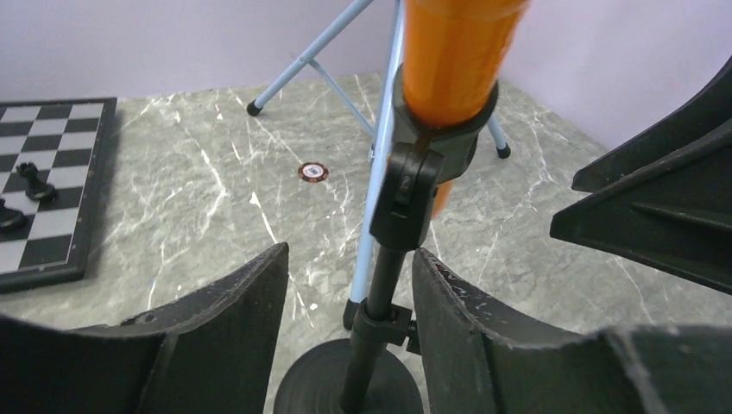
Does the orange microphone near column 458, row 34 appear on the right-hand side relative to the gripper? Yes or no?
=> Yes
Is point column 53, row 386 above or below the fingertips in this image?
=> Below
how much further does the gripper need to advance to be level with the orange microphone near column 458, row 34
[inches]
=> ~0.8 inches
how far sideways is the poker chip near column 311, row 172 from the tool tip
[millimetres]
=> Left by 68 millimetres
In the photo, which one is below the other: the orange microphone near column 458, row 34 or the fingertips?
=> The fingertips
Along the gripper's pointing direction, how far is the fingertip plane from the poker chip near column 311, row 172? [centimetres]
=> ~27.0 centimetres
